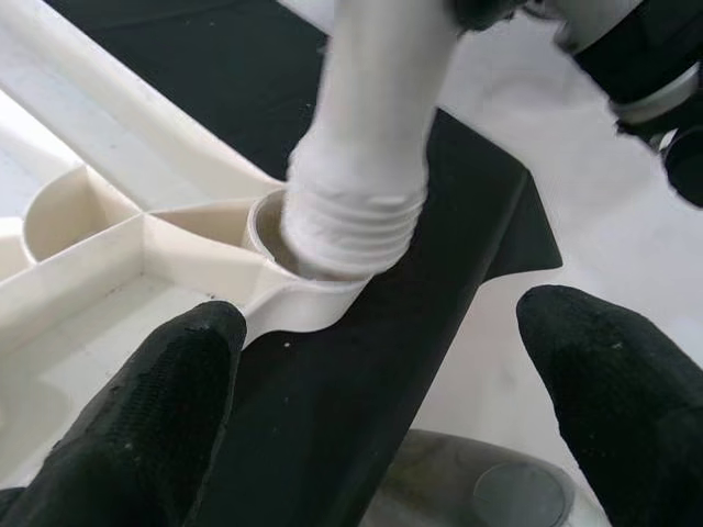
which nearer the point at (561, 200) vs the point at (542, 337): point at (542, 337)
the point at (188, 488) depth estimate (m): 0.073
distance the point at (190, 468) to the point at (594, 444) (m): 0.067
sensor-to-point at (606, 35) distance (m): 0.214
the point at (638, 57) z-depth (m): 0.213
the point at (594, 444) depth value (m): 0.074
